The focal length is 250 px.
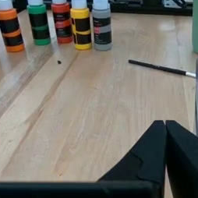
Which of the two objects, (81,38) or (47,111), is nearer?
(47,111)

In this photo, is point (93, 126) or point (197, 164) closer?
point (197, 164)

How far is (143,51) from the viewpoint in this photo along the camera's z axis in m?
0.483

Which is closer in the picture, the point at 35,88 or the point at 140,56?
the point at 35,88

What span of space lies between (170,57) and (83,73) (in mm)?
162

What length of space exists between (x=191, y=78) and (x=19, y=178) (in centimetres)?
28.2

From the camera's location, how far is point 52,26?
61.3 centimetres

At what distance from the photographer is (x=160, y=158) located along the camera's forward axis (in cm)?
6.9

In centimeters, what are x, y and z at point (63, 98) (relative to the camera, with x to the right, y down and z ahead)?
(-4.8, -0.1, 37.1)

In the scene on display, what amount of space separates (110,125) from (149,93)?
89 millimetres

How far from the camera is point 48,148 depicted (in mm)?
293

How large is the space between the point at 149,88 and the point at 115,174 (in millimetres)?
323

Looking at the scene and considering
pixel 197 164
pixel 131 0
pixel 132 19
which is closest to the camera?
pixel 197 164

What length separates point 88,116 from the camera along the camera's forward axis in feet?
1.094

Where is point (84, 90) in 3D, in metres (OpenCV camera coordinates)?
(-0.020, -0.012, 0.382)

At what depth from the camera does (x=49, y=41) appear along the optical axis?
0.529 m

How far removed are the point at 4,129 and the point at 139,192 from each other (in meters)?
0.313

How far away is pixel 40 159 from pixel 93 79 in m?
0.167

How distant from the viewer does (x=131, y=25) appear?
60.2 cm

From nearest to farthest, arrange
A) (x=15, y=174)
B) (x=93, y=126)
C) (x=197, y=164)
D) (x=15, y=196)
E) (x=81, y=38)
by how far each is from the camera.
(x=15, y=196), (x=197, y=164), (x=15, y=174), (x=93, y=126), (x=81, y=38)

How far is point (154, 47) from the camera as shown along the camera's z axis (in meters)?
0.498

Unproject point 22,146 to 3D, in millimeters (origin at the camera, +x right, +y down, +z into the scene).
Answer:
(-82, 53, 299)

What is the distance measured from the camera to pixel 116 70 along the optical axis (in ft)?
1.404
